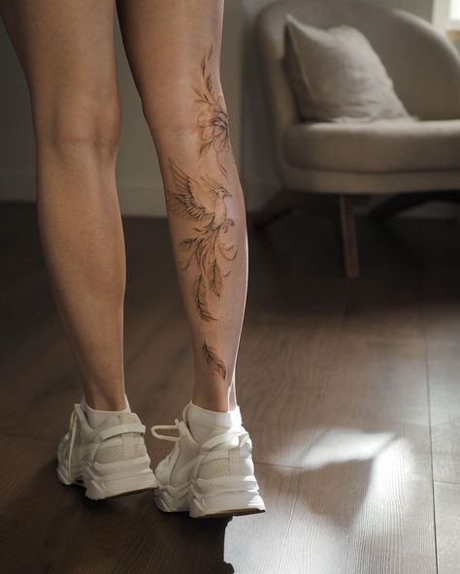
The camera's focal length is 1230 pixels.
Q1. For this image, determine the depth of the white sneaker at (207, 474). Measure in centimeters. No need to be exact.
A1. 167 centimeters.

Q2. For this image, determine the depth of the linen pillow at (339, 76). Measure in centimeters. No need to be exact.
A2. 364 centimeters.

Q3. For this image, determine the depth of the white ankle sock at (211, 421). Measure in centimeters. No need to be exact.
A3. 170 centimeters.

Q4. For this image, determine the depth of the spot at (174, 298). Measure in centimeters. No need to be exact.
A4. 292 centimeters.

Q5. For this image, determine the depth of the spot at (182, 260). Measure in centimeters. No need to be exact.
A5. 169 centimeters.

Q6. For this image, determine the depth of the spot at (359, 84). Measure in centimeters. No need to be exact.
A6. 368 centimeters.

